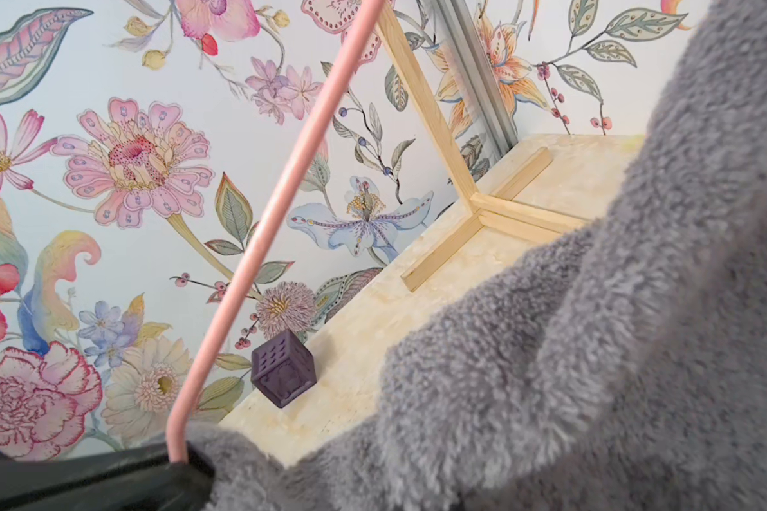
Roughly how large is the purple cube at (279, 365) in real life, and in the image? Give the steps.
Real size ~ 7.5 cm
Endpoints: (263, 343), (300, 394)
Apparent size = sqrt((300 - 263)**2 + (394 - 343)**2) = 63 px
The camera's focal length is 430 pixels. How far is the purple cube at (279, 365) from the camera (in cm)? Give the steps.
Distance = focal length * real size / apparent size = 430 * 7.5 / 63 = 51.2 cm
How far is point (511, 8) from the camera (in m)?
0.577
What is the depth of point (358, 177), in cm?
65.4
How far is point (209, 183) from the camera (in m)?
0.557
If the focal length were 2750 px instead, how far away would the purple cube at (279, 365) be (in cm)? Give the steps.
Distance = focal length * real size / apparent size = 2750 * 7.5 / 63 = 327.4 cm
